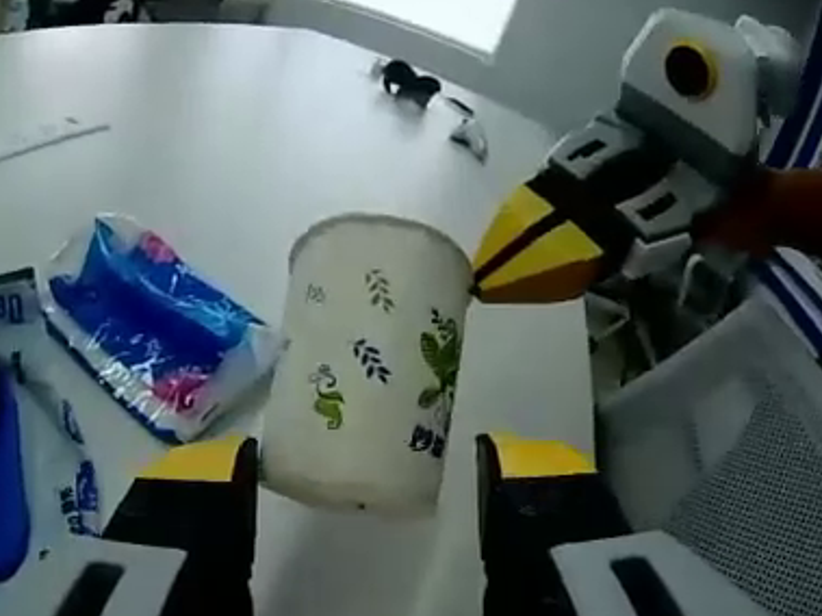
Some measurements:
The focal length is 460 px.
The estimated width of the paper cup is 0.049 m.
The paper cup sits 0.110 m from the camera.
